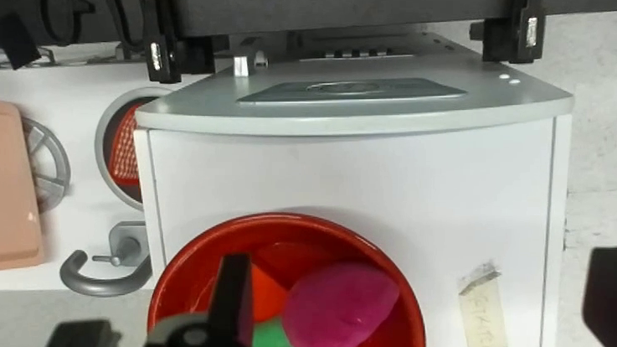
Input: How wide must the gripper open to fit around the beetroot plushie, in cm?
Output: 6.6 centimeters
Input: Estimate how far from the lens the beetroot plushie is. (in cm)
Output: 32.7 centimeters
